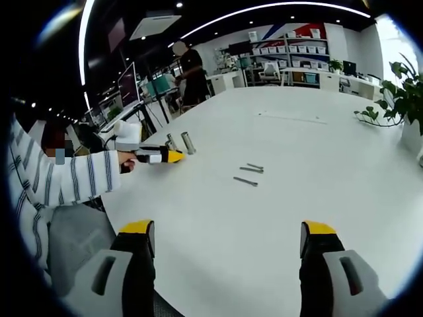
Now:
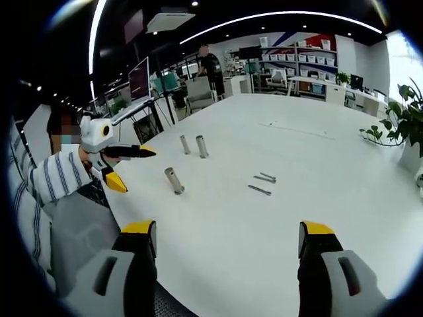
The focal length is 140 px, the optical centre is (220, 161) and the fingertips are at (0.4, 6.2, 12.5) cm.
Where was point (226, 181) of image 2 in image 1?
[212, 175]
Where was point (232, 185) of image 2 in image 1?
[219, 179]
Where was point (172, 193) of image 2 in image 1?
[161, 191]
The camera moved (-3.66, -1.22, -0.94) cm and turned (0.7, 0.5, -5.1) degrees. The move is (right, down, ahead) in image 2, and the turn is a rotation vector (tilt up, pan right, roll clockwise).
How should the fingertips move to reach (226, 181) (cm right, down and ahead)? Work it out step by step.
Same point in image 1: (212, 175)
Lens distortion: small
Without the rotation = (212, 175) rotated by (-0.7, -0.5, 5.1) degrees = (209, 176)
Shift in x = 209 - 226 = -17 px
Pixels from centre = 209 - 220 = -11 px
Depth = (focal length · move right - pixels from centre · move ahead) / shift = (140 · (-3.66) - (-11) · (-0.94)) / (-17) = (-512.4 - 10.34) / (-17) = -522.74 / (-17) = 30.7 cm
Right of the camera = (x - centre x) · depth / focal length = (226 - 220) · 30.7 / 140 = 1.3 cm
Down from the camera = (y - centre y) · depth / focal length = (181 - 161) · 30.7 / 140 = 4.4 cm
From the fingertips = (right, down, depth) - fingertips = (1.3, 4.4, 30.7) - (0.4, 6.2, 12.5) = (0.9, -1.8, 18.2) cm
Is that point where the fingertips would close? no
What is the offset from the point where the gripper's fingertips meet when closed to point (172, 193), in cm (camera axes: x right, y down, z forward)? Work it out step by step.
Same point in image 1: (161, 191)
Lens distortion: too large to triangulate
Depth ≈ 31.4 cm
Right of the camera ≈ -11.5 cm
Down from the camera ≈ 7.5 cm
From the fingertips = (right, down, depth) - fingertips = (-11.5, 7.5, 31.4) - (0.4, 6.2, 12.5) = (-11.9, 1.3, 18.9) cm
Is that point where the fingertips would close? no
